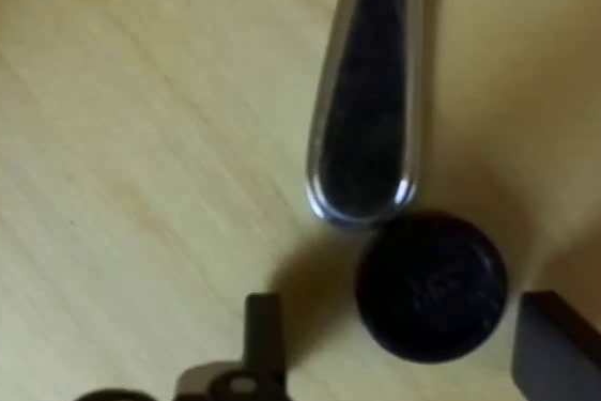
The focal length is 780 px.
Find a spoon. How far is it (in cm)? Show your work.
Position in the image: (376, 39)
Edges: (329, 36), (425, 42)
Size in the image = sqrt((425 - 329)^2 + (42 - 36)^2) = 96 px
Physical size ≈ 1.9 cm
Distance = focal length * physical size / size in the image = 780 * 1.9 / 96 = 15.4 cm
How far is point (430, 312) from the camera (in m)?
0.16
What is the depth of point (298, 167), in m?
0.16
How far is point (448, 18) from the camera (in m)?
0.16
